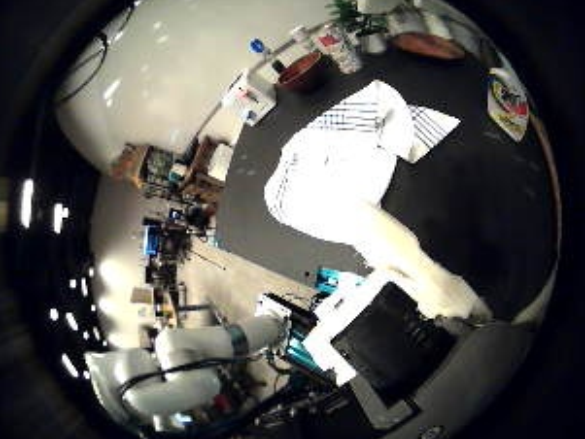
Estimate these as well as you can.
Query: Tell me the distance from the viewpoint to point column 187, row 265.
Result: 3287 millimetres.
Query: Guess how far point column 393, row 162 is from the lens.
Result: 206 millimetres.
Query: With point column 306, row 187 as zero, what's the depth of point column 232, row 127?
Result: 773 millimetres.
